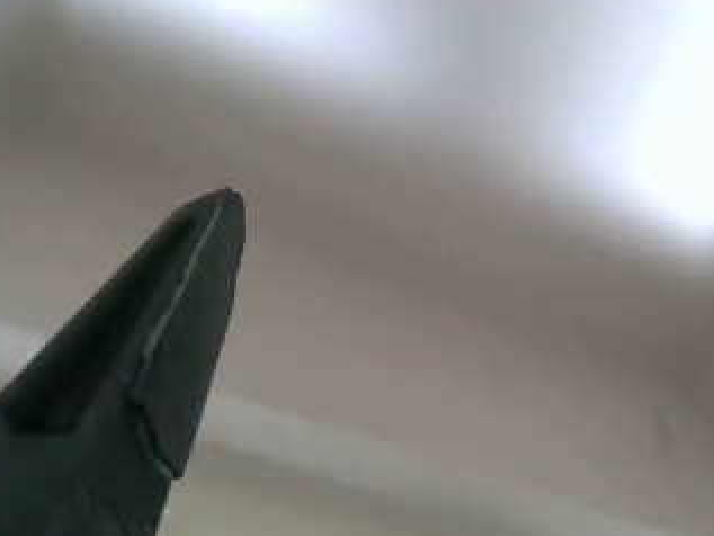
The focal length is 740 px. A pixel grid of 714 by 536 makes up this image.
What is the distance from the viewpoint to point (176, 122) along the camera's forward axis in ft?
1.05

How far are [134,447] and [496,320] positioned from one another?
0.799 feet

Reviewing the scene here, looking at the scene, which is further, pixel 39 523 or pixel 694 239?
pixel 694 239

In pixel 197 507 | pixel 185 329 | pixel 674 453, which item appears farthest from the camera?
pixel 674 453

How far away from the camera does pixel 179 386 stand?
103 millimetres

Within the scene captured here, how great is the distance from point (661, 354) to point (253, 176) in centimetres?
20.5

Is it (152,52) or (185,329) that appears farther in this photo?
(152,52)

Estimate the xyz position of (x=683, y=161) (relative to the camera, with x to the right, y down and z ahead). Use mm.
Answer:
(146, -48, 309)

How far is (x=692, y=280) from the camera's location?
12.85 inches

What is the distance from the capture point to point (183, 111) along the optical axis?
0.32m

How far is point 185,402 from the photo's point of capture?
0.10 m

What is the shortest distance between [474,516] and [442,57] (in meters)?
0.18

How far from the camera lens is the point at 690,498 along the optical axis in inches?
9.62

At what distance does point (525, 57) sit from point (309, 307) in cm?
13.6

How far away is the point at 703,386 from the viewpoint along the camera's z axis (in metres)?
0.31

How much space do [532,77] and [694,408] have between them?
160 millimetres

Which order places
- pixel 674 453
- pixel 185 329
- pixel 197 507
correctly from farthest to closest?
1. pixel 674 453
2. pixel 197 507
3. pixel 185 329

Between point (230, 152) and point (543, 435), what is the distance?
0.17 m

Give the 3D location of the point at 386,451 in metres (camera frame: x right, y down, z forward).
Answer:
(0.010, 0.056, 0.226)

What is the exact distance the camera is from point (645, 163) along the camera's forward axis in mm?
311

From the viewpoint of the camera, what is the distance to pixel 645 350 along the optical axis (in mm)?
336

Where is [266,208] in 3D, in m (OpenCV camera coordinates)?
(-0.037, -0.026, 0.325)

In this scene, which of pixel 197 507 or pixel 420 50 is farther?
pixel 420 50
